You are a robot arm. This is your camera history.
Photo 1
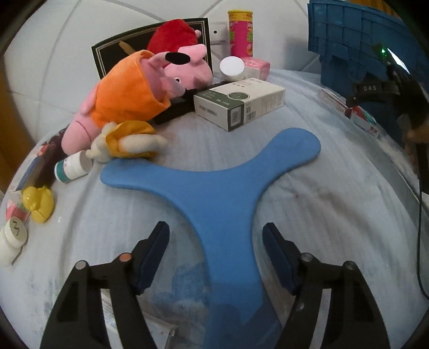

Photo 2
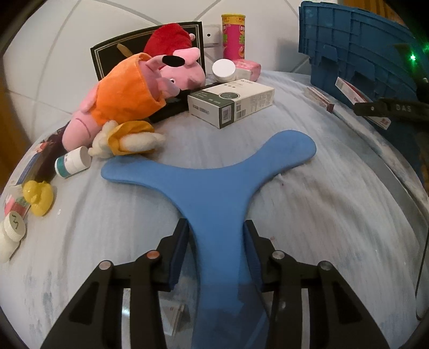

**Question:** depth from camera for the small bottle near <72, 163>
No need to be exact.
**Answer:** 0.16 meters

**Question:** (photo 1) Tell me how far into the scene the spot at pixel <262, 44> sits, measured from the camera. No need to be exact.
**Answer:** 0.41 meters

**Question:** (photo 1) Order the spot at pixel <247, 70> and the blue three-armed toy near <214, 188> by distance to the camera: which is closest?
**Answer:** the blue three-armed toy near <214, 188>

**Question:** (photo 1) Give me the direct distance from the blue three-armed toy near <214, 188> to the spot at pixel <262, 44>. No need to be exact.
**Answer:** 0.57 meters

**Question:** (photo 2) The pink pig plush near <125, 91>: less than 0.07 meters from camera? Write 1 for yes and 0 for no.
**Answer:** 0

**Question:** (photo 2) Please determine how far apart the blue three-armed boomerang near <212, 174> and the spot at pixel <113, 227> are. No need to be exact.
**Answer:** 0.11 meters

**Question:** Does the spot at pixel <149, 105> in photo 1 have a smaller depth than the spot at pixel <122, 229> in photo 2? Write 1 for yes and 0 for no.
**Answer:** 0

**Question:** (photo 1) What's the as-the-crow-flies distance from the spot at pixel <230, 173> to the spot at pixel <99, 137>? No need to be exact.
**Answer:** 0.15 meters

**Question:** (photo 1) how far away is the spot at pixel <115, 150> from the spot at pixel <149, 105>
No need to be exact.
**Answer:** 0.06 meters

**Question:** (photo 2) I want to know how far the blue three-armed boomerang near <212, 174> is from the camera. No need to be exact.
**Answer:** 0.15 meters

